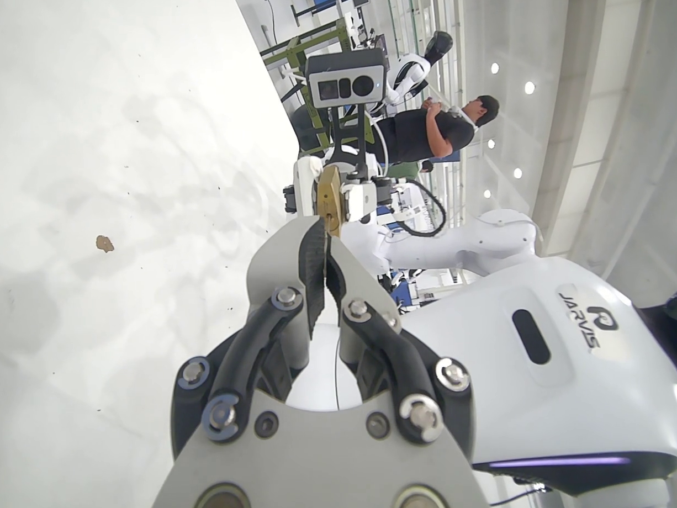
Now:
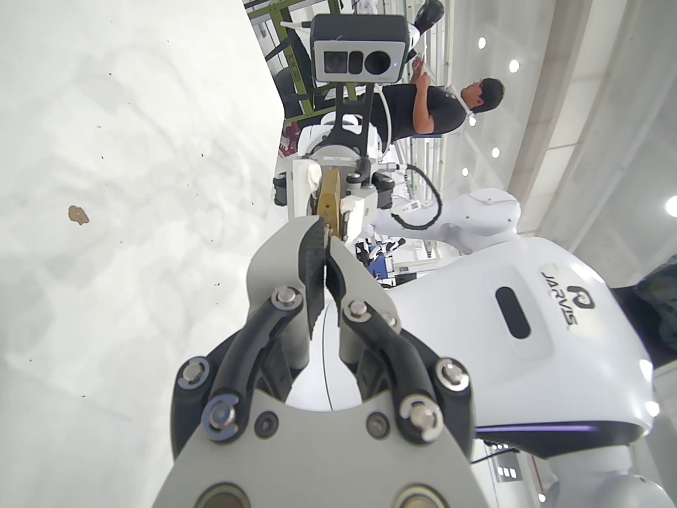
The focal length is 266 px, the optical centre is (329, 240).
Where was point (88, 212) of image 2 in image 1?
[113, 241]
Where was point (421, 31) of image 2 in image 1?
[432, 62]
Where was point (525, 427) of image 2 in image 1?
[550, 460]
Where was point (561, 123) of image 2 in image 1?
[584, 140]
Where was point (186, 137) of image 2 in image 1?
[205, 172]
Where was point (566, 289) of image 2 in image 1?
[586, 310]
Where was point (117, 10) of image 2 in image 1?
[144, 66]
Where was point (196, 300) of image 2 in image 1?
[209, 323]
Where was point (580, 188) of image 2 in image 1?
[611, 204]
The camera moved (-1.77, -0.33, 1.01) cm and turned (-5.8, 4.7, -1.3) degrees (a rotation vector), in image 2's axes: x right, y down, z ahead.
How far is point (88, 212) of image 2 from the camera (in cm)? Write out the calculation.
Same point in image 1: (113, 241)
Lens distortion: too large to triangulate
Depth ≈ 17.6 cm
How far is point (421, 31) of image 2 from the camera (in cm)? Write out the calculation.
Same point in image 1: (432, 62)
Lens distortion: too large to triangulate
Depth ≈ 209.2 cm
